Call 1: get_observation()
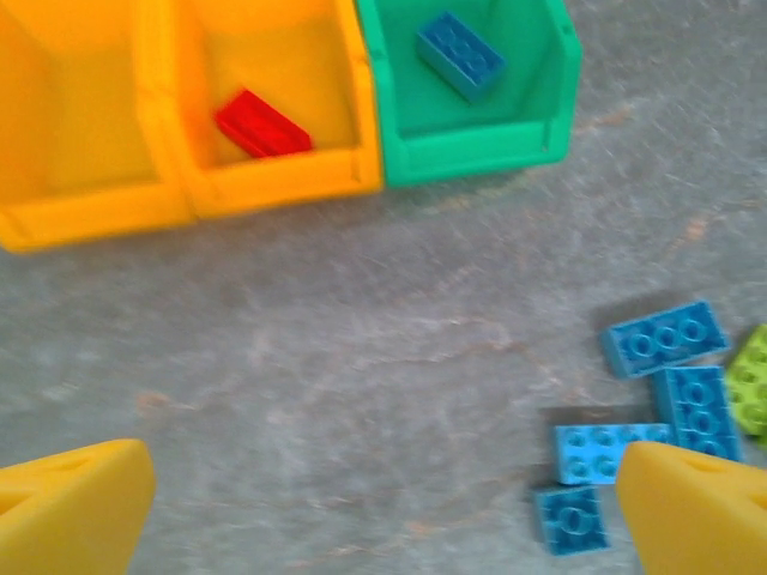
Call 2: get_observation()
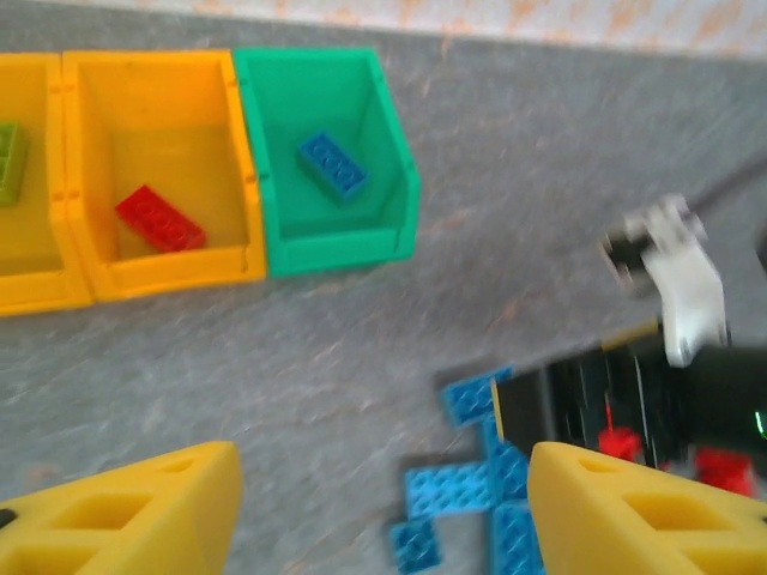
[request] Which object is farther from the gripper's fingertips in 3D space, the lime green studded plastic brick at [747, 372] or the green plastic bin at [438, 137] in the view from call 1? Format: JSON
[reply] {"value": "lime green studded plastic brick"}
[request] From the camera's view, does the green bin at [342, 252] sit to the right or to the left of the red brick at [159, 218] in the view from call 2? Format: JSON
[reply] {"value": "right"}
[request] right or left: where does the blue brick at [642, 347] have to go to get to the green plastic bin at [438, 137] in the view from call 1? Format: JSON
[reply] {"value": "left"}
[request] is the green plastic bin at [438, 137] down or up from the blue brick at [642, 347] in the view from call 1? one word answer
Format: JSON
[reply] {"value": "up"}
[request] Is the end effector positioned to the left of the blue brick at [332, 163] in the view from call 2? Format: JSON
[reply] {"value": false}
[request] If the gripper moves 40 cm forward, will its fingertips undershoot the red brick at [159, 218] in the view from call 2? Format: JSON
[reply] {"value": false}
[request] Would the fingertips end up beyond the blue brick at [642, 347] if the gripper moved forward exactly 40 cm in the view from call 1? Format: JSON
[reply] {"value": true}
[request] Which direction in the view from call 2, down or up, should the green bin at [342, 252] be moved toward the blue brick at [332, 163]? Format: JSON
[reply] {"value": "up"}
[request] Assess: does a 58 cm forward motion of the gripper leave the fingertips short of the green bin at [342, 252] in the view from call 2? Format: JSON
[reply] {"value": false}
